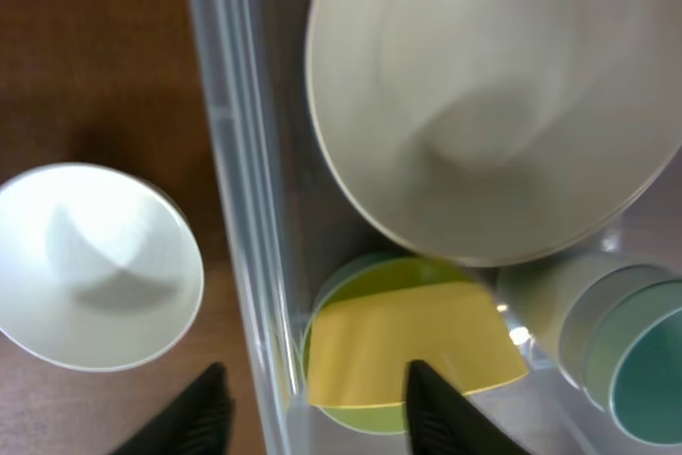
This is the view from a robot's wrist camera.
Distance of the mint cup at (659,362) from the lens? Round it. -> around 0.22 meters
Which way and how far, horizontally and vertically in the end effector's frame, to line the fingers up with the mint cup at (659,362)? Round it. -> 0.18 meters to the right, 0.09 meters down
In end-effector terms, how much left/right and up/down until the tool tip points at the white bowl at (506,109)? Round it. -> 0.11 meters to the right, 0.03 meters up
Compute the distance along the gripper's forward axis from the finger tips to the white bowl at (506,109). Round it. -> around 0.18 meters
